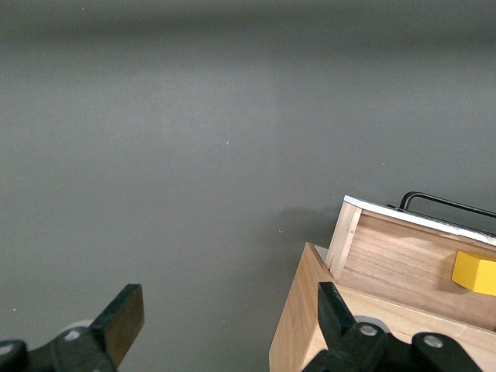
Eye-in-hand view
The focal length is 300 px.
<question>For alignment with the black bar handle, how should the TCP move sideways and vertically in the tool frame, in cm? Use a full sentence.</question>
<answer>Along its own axes, the gripper should go toward the black bar handle by 24.5 cm right and 2.2 cm up.</answer>
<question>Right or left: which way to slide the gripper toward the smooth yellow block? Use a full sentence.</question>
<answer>In this image, the smooth yellow block sits on the gripper's right.</answer>
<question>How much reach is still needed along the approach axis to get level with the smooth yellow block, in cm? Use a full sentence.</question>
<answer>The remaining forward travel before the fingers are even with the smooth yellow block is 26.7 cm.</answer>
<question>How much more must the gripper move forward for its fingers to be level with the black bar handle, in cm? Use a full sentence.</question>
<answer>The remaining forward travel before the fingers are even with the black bar handle is 28.7 cm.</answer>
